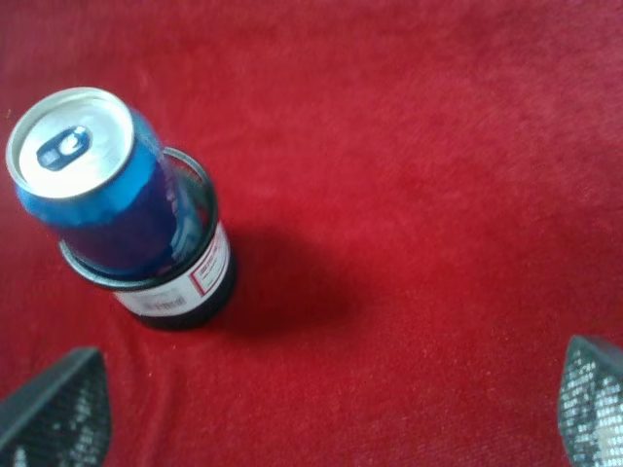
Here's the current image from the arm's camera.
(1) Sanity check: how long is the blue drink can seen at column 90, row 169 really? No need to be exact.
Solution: 11 cm
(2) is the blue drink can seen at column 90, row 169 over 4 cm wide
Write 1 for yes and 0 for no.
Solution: 1
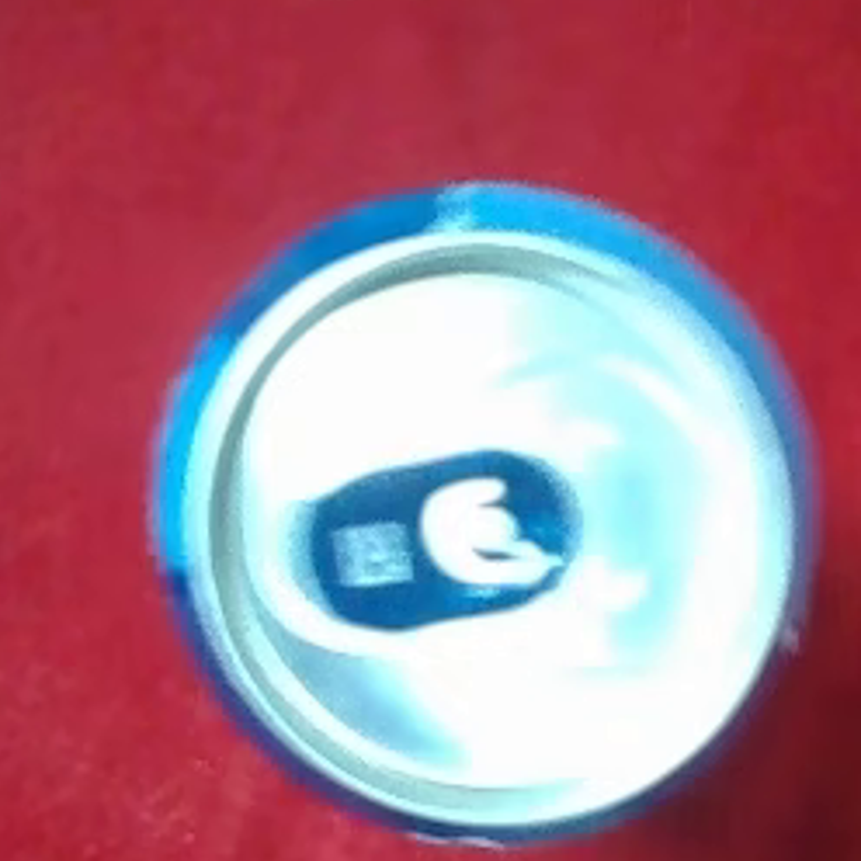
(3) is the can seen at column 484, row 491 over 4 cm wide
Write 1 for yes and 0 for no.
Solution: 1
